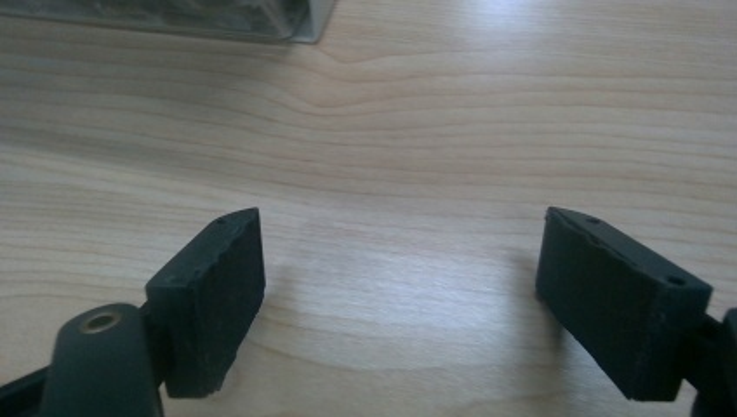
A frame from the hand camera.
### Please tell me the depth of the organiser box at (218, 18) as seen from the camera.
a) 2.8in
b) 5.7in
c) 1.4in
b

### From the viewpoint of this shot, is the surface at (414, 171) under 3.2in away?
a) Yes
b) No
b

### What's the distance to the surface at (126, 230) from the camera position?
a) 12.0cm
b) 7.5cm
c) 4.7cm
a

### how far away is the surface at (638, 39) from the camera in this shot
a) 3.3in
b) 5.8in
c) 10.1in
b

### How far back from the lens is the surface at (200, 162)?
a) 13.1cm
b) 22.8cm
a

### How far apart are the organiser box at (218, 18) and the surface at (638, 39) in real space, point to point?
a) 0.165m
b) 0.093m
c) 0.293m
a

